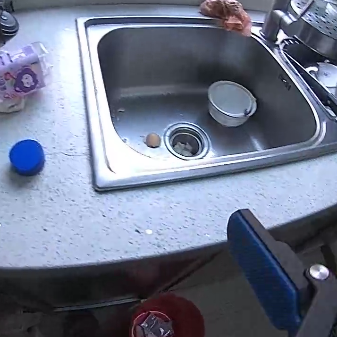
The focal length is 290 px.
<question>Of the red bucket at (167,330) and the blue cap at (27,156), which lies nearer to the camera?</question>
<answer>The blue cap.</answer>
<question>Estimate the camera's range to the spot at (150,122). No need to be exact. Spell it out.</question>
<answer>Sixty-five centimetres.</answer>
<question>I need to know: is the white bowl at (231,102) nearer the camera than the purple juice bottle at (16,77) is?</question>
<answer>No.</answer>
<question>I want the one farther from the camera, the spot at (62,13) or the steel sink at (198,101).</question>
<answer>The steel sink at (198,101).</answer>
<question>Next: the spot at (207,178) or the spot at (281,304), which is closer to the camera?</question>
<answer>The spot at (281,304).</answer>
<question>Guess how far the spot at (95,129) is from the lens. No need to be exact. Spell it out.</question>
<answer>Thirty-six centimetres.</answer>
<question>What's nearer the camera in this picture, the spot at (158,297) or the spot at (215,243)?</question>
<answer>The spot at (215,243).</answer>
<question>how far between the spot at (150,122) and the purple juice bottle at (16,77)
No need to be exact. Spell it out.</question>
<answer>Thirty-six centimetres.</answer>
